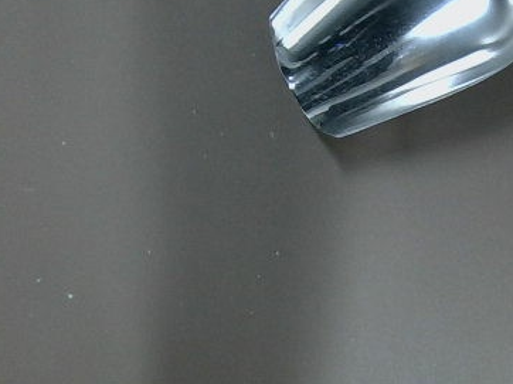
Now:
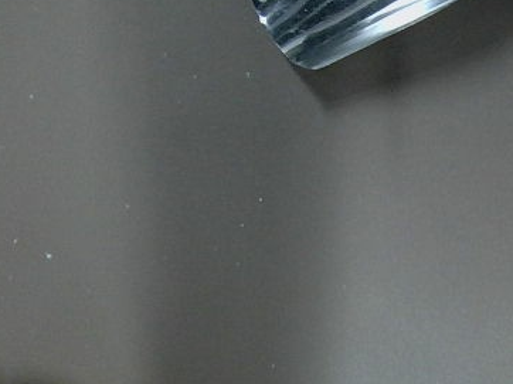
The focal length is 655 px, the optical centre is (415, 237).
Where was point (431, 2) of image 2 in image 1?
[451, 81]
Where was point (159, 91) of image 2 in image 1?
[187, 145]
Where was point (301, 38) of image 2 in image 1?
[326, 106]
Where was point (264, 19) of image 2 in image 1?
[292, 85]
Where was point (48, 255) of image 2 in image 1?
[70, 295]
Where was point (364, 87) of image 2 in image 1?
[382, 151]
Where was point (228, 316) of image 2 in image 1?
[240, 362]
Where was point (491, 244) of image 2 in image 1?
[494, 305]
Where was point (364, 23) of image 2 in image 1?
[387, 96]
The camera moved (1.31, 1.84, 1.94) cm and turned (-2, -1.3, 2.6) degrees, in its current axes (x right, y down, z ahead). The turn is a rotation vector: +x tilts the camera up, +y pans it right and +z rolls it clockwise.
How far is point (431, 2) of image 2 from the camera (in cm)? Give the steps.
Match in image 1: (451, 81)
Lens distortion: small
With the camera's turn undone = (451, 81) rotated by (2, 1.3, -2.6) degrees = (459, 55)
Disparity in y = 55 - 2 = 53 px
Pixels from centre = 55 - 237 = -182 px
Depth = (focal length * move down - pixels from centre * move ahead) / disparity = (655 * 1.84 - (-182) * 1.94) / 53 = (1205.2 - (-353.08)) / 53 = 1558.28 / 53 = 29.4 cm
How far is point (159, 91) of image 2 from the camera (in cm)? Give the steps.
Match in image 1: (187, 145)
Lens distortion: small
With the camera's turn undone = (187, 145) rotated by (2, 1.3, -2.6) degrees = (198, 132)
Disparity in y = 132 - 91 = 41 px
Pixels from centre = 132 - 237 = -105 px
Depth = (focal length * move down - pixels from centre * move ahead) / disparity = (655 * 1.84 - (-105) * 1.94) / 41 = (1205.2 - (-203.7)) / 41 = 1408.9 / 41 = 34.4 cm
